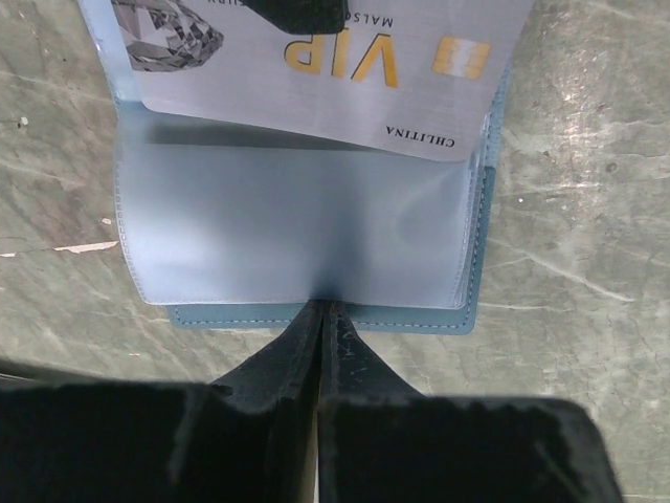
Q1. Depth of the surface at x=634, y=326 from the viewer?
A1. 14.4 centimeters

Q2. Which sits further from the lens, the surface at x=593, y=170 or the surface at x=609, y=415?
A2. the surface at x=609, y=415

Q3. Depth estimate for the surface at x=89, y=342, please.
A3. 17.9 centimeters

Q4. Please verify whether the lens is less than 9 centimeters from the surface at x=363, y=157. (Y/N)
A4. N

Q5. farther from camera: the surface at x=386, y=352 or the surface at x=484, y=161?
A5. the surface at x=386, y=352

